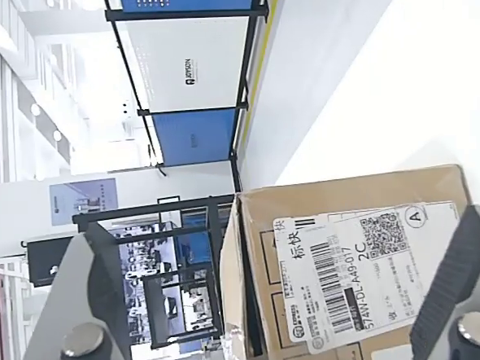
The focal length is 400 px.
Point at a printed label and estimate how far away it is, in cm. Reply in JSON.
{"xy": [356, 274], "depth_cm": 22.5}
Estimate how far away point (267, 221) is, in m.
0.22
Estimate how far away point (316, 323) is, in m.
0.22
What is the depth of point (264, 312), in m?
0.21
